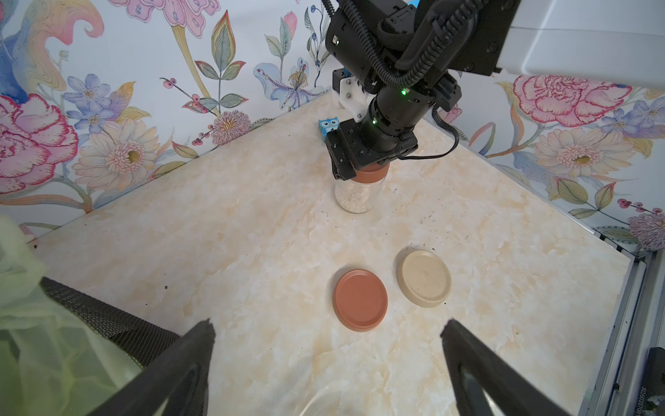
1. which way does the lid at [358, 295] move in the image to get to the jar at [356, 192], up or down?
Up
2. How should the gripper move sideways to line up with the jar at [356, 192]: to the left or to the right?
Right
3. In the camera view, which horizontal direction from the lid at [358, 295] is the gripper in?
Left
